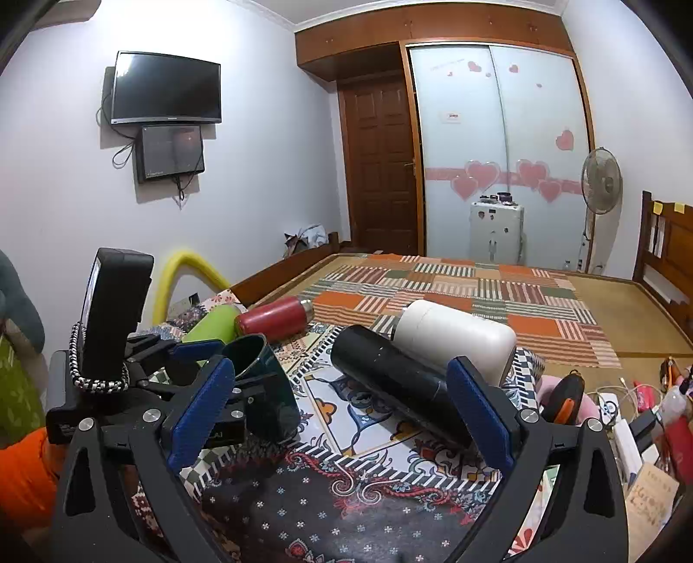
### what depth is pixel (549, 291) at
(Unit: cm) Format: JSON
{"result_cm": 85.0}

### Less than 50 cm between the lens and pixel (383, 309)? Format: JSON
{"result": false}

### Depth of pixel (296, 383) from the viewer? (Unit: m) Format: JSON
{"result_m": 0.316}

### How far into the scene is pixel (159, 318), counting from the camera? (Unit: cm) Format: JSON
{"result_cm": 113.7}

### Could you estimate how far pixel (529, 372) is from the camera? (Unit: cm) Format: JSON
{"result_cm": 26.8}

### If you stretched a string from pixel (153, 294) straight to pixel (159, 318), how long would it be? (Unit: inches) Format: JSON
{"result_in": 4.9}

